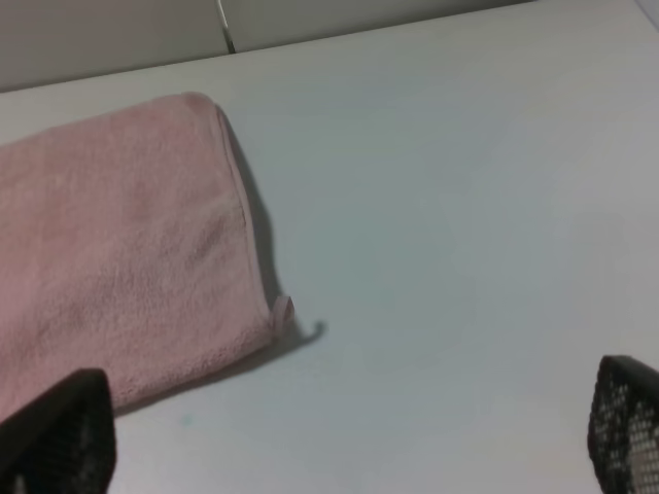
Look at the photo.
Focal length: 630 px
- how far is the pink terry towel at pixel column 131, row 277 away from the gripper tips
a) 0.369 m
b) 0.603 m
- a) 0.369 m
